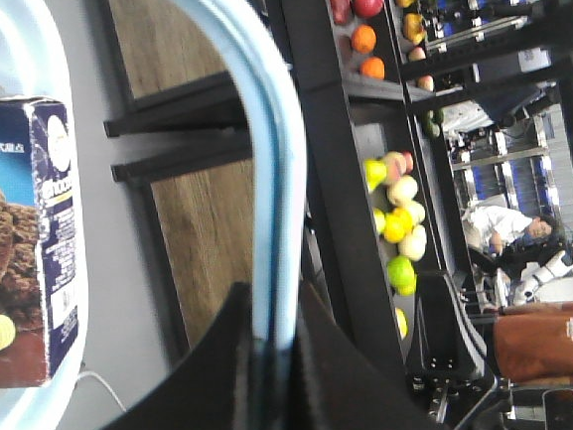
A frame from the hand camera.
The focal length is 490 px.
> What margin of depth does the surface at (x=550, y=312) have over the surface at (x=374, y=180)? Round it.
Around 1.3 meters
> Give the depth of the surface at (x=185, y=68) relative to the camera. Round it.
Around 1.3 meters
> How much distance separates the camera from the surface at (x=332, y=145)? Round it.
Around 1.1 meters
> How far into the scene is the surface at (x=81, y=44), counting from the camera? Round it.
Around 1.4 meters
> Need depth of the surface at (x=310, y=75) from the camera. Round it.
Around 1.1 meters
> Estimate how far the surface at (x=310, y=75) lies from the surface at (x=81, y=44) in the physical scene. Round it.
Around 0.8 meters
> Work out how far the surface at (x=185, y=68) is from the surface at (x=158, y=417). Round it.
Around 1.3 meters
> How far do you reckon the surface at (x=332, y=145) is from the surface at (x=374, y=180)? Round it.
Around 0.2 meters
